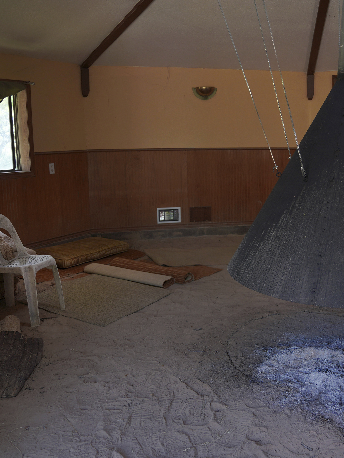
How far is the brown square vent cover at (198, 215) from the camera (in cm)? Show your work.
Edge pixels: (189, 214), (211, 214)
Real size ~ 30.2 cm
Apparent size = 211 - 189 = 22 px
Focal length ~ 470 px
Depth = focal length * real size / apparent size = 470 * 30.2 / 22 = 645.2 cm
